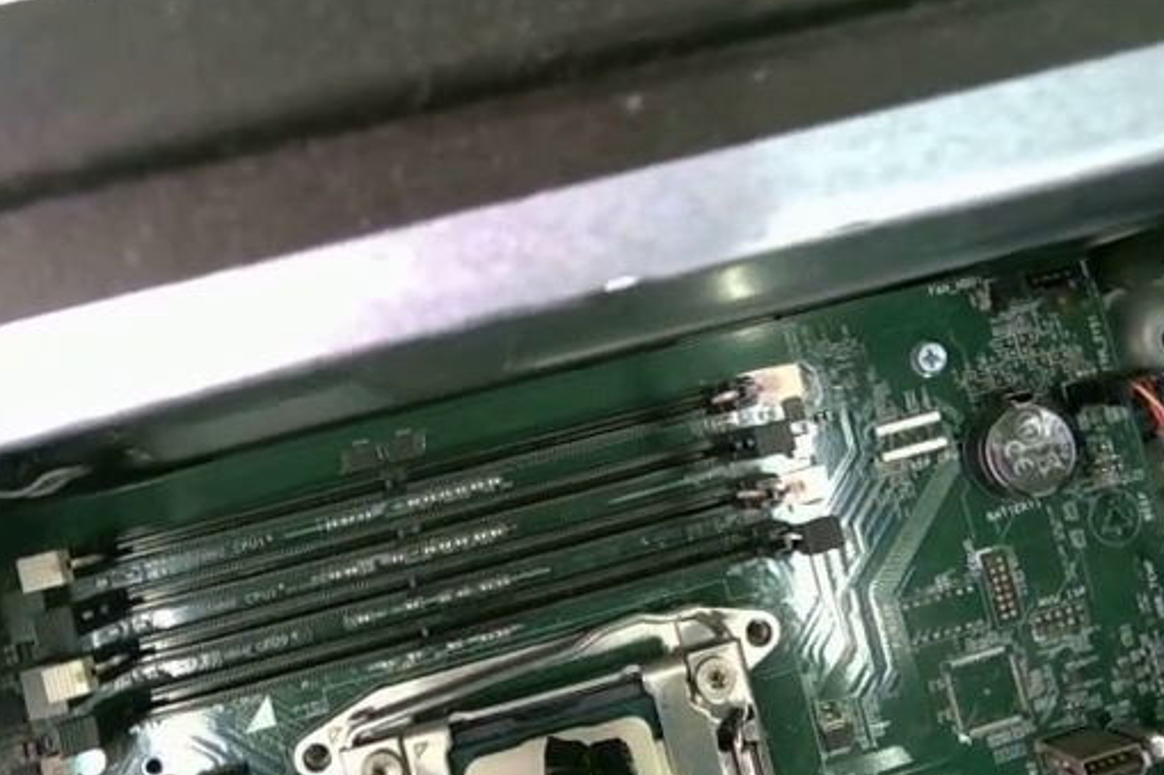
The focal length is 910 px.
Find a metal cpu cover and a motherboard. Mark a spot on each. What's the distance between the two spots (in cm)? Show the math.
Metal cpu cover: pixel (435, 760), depth ≈ 17.8 cm
Motherboard: pixel (85, 702), depth ≈ 17.1 cm
Difference in the image plane ≈ 6.7 cm
Depth difference = 17.8 - 17.1 = 0.7 cm
Distance = sqrt(difference in the image plane^2 + depth difference^2) = sqrt(6.7^2 + 0.7^2) = 6.7 cm
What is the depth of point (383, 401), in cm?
18.1
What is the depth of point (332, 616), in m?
0.183
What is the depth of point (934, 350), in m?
0.196
